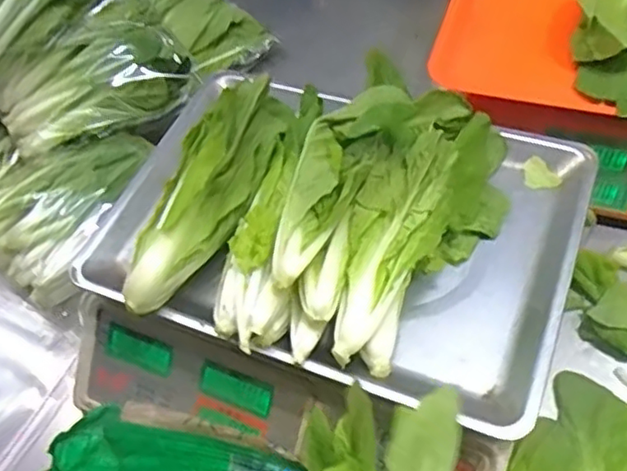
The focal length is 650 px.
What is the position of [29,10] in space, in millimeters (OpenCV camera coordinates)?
(-255, -202, 587)

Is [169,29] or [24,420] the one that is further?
[169,29]

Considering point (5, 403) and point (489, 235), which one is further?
point (5, 403)

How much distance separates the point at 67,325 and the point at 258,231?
244 millimetres

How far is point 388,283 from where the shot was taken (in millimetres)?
419

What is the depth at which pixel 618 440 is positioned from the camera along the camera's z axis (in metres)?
0.470

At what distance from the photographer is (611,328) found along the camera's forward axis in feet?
1.662

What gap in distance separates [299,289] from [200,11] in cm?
42.0

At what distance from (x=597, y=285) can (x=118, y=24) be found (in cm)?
49.6

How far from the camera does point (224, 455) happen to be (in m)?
0.473

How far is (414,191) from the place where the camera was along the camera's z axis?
456 mm

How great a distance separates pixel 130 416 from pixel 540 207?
1.125ft

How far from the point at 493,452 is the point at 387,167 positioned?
20.4 centimetres

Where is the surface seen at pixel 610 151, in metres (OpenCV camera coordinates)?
(0.250, -0.070, 0.550)

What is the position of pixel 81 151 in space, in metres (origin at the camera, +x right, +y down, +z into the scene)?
(-0.218, -0.079, 0.616)

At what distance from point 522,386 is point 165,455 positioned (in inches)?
10.22

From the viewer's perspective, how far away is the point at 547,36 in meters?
0.574

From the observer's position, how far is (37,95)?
0.628 meters

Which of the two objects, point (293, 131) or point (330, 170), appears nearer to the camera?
point (330, 170)

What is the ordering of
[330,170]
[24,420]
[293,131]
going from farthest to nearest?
[24,420], [293,131], [330,170]

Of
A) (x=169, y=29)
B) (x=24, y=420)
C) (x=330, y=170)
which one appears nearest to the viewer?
(x=330, y=170)

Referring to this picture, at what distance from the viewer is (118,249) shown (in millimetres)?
496

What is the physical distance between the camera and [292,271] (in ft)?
1.364
